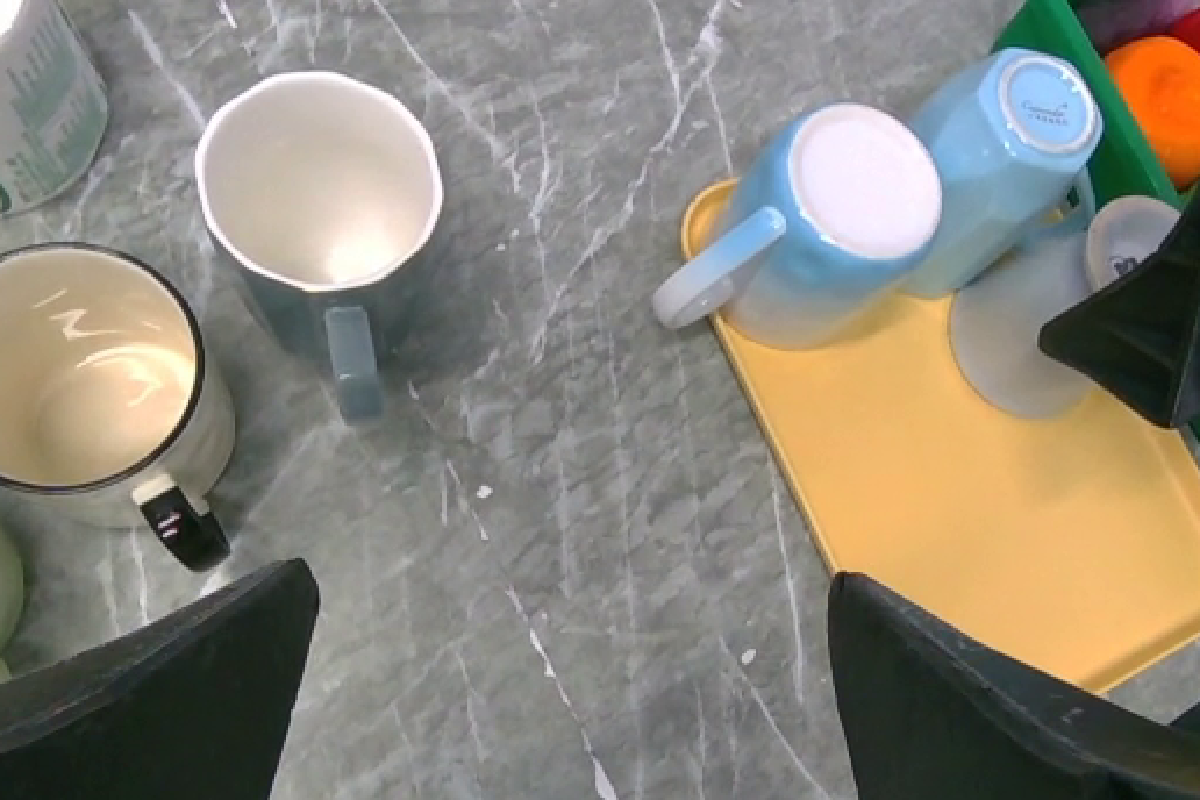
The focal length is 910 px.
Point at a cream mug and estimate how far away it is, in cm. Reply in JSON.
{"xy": [59, 394], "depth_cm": 37.1}
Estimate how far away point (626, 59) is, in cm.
48.0
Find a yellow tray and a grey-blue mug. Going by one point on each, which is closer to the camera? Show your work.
Yellow tray: pixel (1050, 547), depth ≈ 46.3 cm
Grey-blue mug: pixel (317, 184), depth ≈ 33.7 cm
Compare the depths: 33.7 < 46.3
Closer: grey-blue mug
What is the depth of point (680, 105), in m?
0.481
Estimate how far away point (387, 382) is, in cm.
41.3
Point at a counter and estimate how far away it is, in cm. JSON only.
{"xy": [561, 452], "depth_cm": 42.3}
